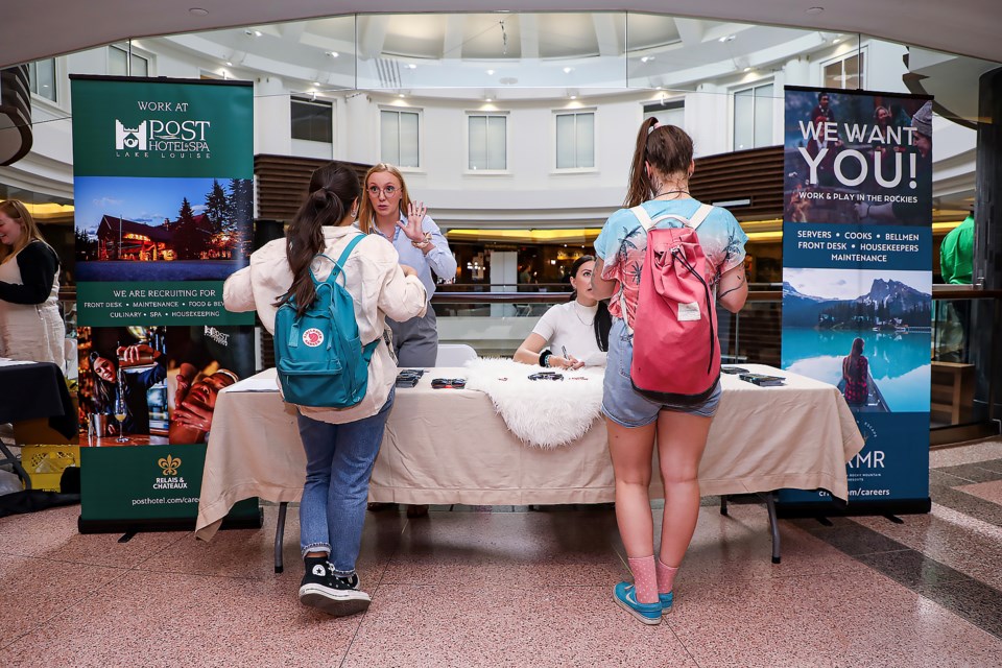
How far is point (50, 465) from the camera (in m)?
3.740
